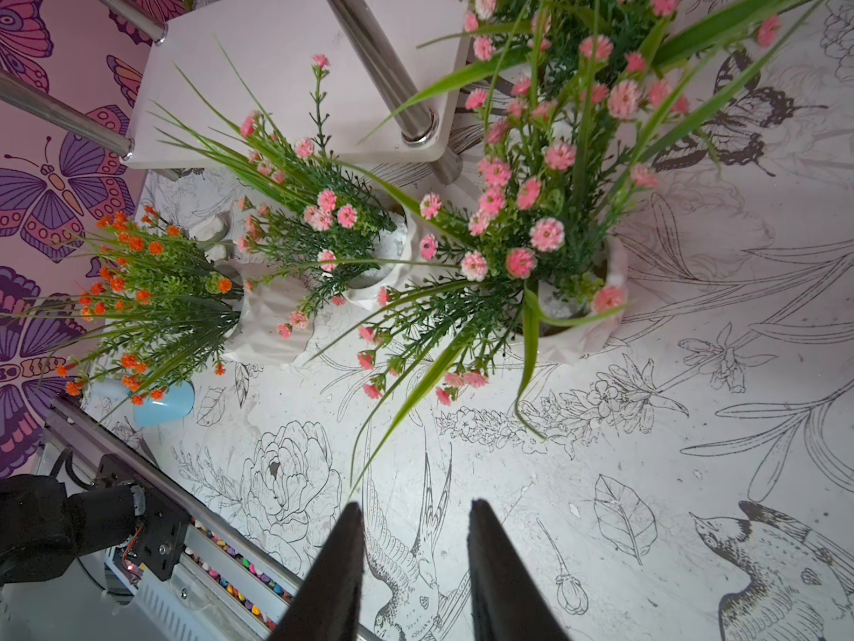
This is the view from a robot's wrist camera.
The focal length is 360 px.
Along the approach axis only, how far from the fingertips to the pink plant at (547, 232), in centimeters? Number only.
6.6
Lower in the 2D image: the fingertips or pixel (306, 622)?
pixel (306, 622)
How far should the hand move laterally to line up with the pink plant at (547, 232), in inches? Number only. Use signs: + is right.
+1.8
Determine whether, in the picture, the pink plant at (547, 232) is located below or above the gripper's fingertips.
above
